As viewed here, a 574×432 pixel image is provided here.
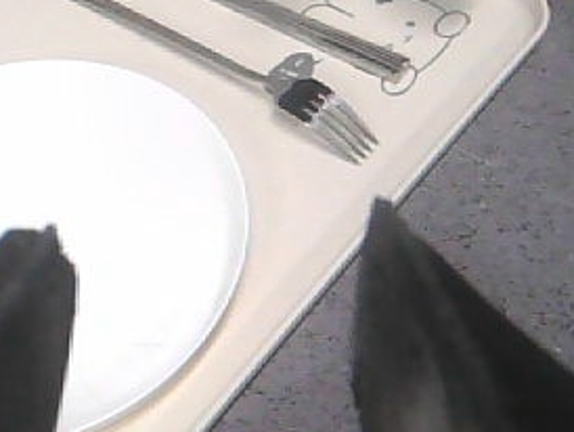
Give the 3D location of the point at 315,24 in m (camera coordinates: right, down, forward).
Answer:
(0.014, -0.093, 0.499)

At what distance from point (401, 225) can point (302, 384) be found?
0.909ft

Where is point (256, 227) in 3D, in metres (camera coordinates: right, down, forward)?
(-0.013, 0.005, 0.427)

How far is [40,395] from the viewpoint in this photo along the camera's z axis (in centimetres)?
11.2

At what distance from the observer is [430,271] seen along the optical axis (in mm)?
107

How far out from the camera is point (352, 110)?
0.461m

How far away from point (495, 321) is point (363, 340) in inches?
1.10

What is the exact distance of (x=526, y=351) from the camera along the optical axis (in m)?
0.093

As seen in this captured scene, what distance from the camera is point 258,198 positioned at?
436 mm

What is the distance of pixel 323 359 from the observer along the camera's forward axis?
0.395m

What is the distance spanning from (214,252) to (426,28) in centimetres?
16.8

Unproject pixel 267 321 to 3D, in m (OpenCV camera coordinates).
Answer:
(-0.008, 0.039, 0.399)

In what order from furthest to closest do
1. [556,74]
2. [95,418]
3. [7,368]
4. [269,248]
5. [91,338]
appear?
[556,74] → [269,248] → [91,338] → [95,418] → [7,368]

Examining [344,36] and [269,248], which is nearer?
[269,248]

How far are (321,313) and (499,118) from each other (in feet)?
0.423

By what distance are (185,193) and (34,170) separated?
69 millimetres

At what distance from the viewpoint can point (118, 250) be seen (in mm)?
415

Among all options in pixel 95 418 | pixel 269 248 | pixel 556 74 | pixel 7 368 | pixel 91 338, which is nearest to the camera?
pixel 7 368

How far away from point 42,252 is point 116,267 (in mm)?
303

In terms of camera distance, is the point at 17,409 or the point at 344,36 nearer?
the point at 17,409

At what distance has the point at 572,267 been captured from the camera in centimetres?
41.9

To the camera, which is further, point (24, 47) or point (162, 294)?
point (24, 47)

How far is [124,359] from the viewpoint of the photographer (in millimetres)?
387
